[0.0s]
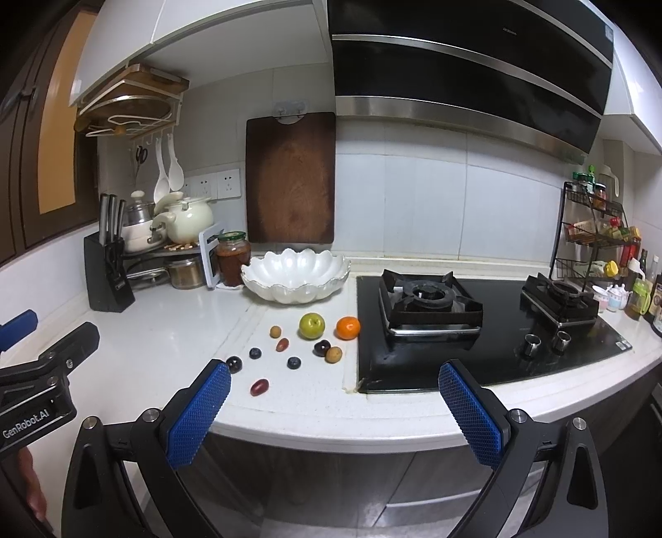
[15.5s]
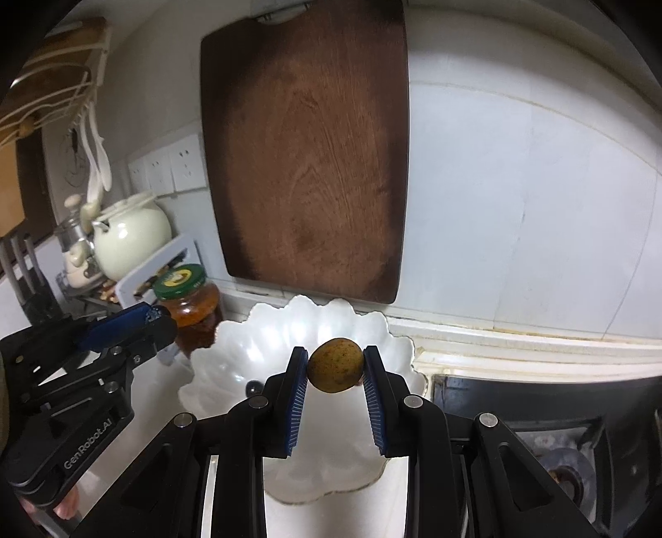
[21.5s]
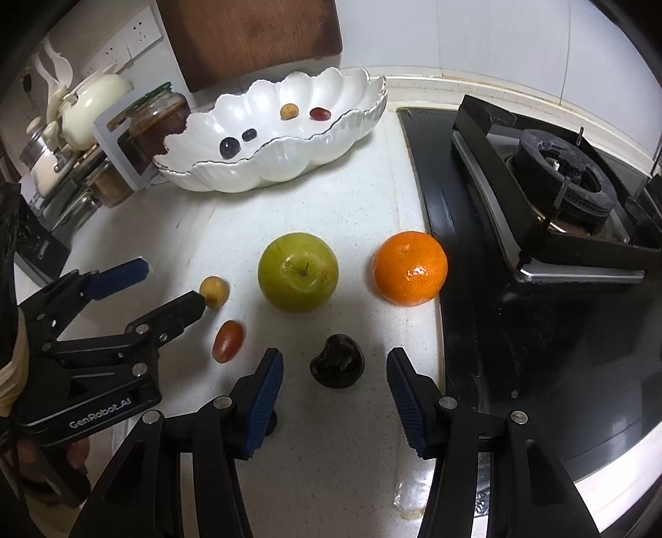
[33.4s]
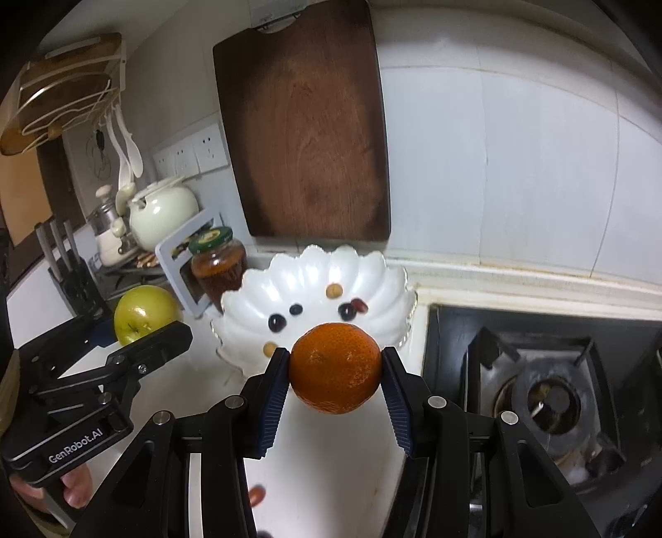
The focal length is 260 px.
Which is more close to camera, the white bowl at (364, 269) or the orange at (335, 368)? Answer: the orange
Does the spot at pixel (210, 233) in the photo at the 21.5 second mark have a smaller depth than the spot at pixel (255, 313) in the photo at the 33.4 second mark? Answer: yes
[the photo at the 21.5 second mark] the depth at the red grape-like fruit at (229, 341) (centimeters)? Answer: 15.1 cm
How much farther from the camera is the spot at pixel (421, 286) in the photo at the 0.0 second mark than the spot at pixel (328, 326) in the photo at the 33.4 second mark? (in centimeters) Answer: 46.0 cm
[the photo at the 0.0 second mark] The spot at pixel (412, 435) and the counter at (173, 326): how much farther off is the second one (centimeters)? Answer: 22.3 cm
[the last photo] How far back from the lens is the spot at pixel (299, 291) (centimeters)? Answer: 44.2 cm
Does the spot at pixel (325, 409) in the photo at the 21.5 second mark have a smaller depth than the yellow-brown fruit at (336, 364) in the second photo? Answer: no
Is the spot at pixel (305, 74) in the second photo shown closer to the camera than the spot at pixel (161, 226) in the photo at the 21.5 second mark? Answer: yes
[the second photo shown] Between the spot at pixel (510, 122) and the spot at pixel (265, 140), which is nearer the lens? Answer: the spot at pixel (510, 122)
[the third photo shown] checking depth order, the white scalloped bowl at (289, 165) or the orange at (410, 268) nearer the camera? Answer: the orange
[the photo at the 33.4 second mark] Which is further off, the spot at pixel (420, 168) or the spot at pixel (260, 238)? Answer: the spot at pixel (260, 238)
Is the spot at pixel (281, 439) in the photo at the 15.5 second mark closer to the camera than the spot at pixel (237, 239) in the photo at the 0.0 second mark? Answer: yes
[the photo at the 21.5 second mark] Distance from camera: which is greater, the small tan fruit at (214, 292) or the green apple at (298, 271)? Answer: the small tan fruit
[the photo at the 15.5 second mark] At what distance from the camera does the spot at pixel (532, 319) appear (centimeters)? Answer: 29.5 cm
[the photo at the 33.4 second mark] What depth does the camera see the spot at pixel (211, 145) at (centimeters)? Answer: 40.0 cm
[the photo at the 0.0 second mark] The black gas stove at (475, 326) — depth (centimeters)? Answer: 46.2 cm
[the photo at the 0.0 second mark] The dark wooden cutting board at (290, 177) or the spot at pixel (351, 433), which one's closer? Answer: the spot at pixel (351, 433)
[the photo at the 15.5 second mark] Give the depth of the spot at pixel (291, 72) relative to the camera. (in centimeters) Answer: 20.2 cm
